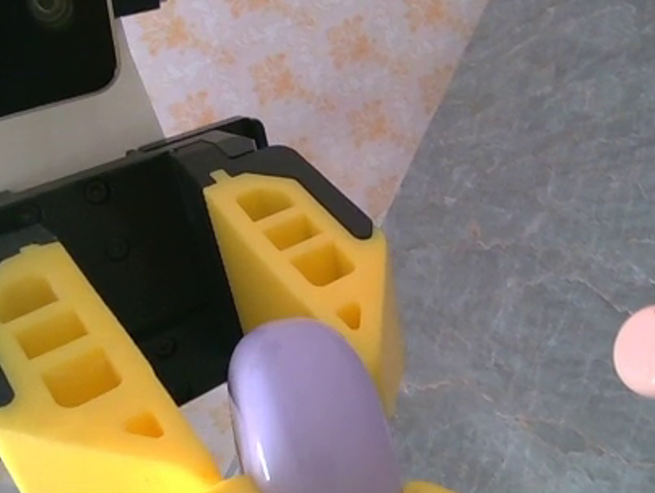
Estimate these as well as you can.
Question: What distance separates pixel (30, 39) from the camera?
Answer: Around 127 millimetres

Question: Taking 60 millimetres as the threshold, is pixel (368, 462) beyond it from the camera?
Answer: Yep

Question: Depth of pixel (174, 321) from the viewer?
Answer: Around 167 millimetres

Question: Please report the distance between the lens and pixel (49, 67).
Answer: Around 133 millimetres

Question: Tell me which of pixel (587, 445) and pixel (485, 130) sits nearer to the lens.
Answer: Pixel (587, 445)

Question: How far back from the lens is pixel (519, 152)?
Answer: Around 517 millimetres

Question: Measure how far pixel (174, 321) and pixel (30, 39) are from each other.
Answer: Around 74 millimetres

